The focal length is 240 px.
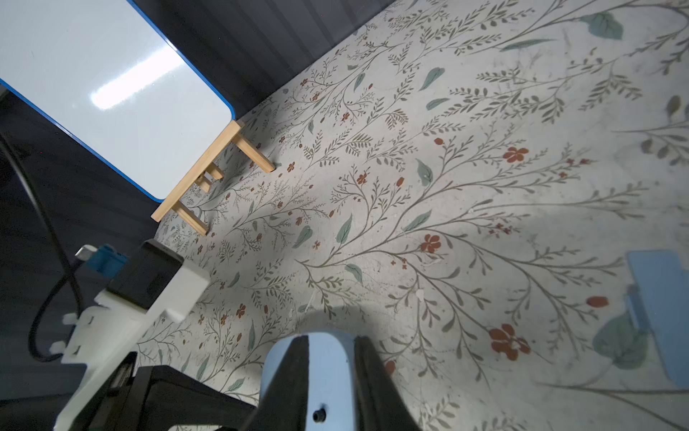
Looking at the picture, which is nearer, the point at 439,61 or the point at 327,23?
the point at 439,61

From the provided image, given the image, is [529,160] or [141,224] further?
[141,224]

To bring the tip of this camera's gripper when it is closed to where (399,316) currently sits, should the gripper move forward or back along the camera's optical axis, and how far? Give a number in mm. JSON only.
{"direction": "forward", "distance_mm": 96}

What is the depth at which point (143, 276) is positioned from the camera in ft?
0.461

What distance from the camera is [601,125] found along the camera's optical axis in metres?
0.163

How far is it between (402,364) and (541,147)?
0.182 m

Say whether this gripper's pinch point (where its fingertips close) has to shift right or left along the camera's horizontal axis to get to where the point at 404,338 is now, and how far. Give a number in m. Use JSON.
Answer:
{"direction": "right", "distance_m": 0.053}

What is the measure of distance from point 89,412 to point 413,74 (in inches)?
15.28

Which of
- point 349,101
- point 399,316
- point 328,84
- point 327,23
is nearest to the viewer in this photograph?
point 399,316

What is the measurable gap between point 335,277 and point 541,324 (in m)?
0.158

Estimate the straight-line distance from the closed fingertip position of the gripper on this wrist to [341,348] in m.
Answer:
0.084

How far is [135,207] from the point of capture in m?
0.667

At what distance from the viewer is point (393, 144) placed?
0.885 feet

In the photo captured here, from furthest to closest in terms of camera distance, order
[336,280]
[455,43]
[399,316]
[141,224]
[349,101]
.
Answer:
1. [141,224]
2. [349,101]
3. [455,43]
4. [336,280]
5. [399,316]

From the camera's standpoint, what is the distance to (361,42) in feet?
1.320

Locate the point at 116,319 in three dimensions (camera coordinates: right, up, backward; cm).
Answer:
(-12.3, -5.8, -13.7)

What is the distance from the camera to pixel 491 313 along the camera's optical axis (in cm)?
15.8

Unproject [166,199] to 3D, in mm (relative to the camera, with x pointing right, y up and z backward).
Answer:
(-276, 18, -397)

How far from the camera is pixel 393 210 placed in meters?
0.236

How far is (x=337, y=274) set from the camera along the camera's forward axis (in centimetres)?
24.4

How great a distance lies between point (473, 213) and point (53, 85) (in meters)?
0.552

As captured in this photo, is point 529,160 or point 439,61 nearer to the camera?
point 529,160

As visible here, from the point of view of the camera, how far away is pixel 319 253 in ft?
0.885

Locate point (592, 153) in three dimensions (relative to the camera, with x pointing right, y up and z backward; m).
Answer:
(0.172, 0.036, -0.160)

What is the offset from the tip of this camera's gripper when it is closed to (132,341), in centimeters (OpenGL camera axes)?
(-11.2, -1.7, -3.8)

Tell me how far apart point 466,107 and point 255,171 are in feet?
1.148

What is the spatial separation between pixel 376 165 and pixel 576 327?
0.646 ft
